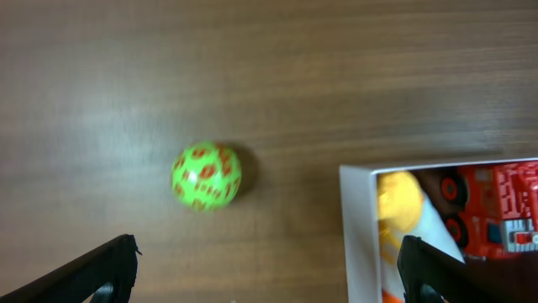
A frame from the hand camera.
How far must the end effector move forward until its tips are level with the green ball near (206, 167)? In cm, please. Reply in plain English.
For the fingertips to be even with the green ball near (206, 167), the arm must advance 13.2 cm.

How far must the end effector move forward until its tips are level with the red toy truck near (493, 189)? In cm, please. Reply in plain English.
For the fingertips to be even with the red toy truck near (493, 189), the arm must advance 12.3 cm.

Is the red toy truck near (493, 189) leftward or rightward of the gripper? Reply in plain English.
To grasp the red toy truck near (493, 189), the jaws have to slide right.

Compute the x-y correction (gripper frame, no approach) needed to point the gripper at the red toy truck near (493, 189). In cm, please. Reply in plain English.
The alignment correction needed for the red toy truck near (493, 189) in gripper coordinates is 19.3 cm right and 5.9 cm down.

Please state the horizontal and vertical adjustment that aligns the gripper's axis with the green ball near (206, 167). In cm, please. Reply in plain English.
The alignment correction needed for the green ball near (206, 167) in the gripper frame is 5.3 cm left and 4.2 cm down.

